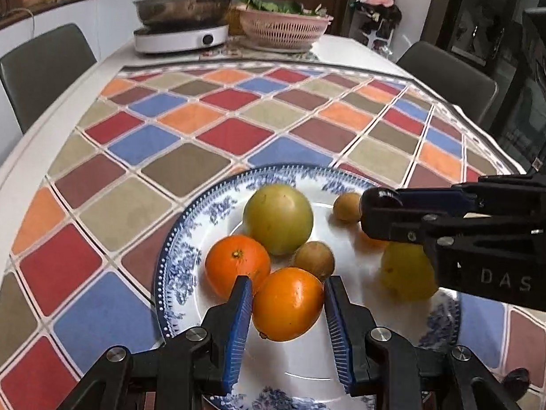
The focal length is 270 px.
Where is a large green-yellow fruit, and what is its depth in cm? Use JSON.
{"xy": [279, 219], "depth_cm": 17.0}
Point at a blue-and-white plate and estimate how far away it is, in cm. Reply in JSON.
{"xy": [184, 250], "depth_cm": 17.4}
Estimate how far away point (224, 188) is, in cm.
21.7
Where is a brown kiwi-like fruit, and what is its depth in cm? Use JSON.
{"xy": [314, 260], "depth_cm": 16.5}
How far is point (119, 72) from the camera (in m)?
0.43
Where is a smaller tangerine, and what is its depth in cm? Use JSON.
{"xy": [237, 266], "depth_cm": 15.0}
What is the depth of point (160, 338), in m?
0.14
